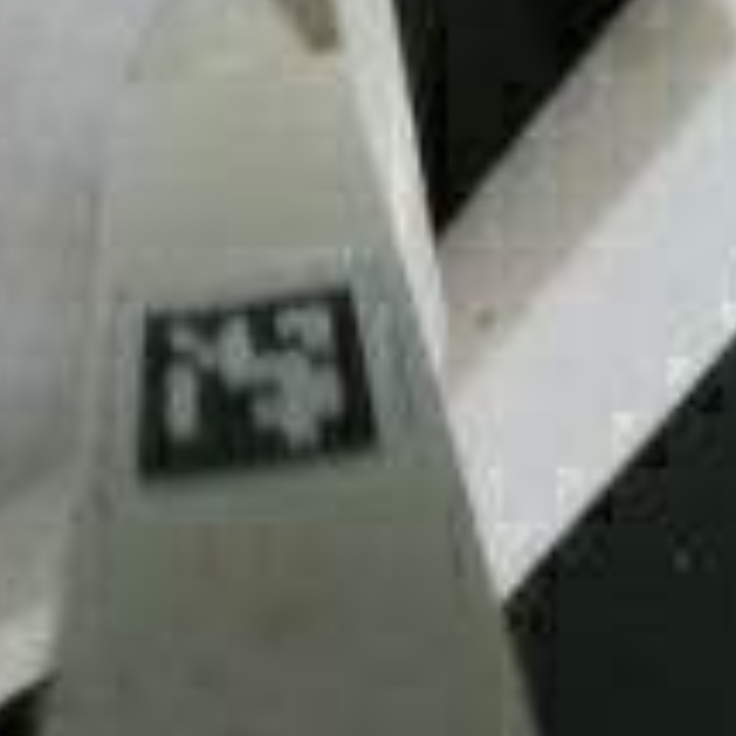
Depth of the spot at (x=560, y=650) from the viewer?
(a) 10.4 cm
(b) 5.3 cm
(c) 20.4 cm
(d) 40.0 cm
c
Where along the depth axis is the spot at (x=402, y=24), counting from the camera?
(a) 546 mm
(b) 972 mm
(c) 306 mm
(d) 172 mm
d
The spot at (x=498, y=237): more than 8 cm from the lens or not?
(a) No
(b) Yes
b
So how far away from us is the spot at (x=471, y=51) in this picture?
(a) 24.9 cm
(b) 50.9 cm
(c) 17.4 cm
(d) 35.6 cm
c
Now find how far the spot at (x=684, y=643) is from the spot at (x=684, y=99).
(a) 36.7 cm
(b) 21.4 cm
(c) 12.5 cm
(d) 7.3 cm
d
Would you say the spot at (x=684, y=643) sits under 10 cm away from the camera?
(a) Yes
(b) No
b
